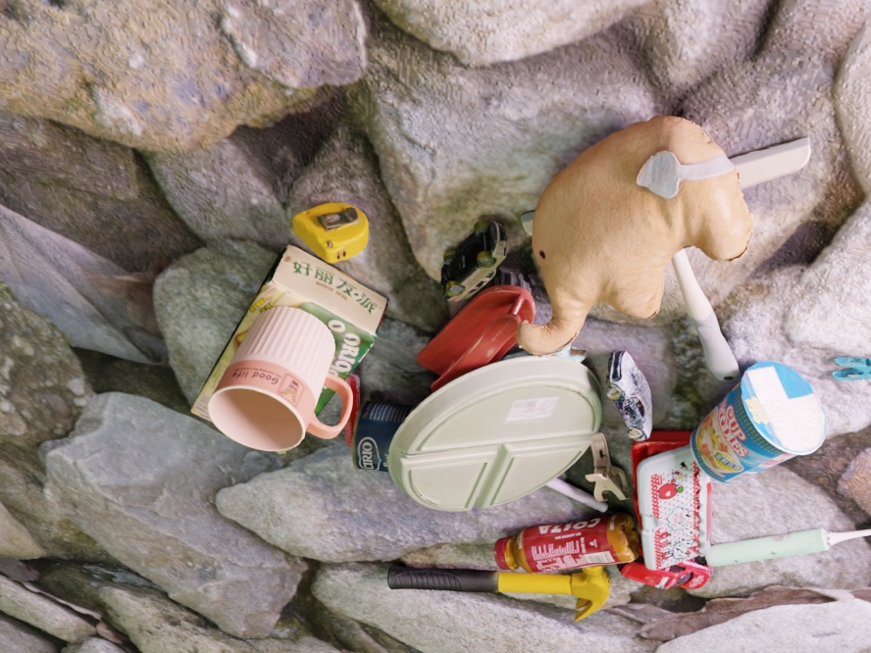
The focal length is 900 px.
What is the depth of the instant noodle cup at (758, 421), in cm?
88.1
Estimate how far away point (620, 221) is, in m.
0.68
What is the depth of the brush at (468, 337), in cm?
84.9
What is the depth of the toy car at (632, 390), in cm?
89.5
